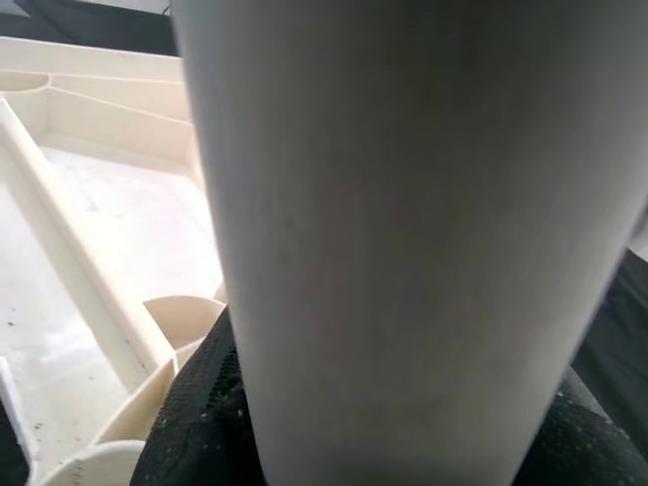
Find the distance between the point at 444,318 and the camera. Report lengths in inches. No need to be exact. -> 2 inches from the camera.
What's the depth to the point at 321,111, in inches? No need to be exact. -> The camera is 2 inches from the point at 321,111.
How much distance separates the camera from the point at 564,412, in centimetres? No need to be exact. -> It's roughly 6 centimetres from the lens.
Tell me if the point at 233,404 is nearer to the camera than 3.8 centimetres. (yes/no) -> no
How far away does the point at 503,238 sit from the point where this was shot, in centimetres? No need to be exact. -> About 5 centimetres from the camera.
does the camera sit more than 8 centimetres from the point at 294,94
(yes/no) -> no
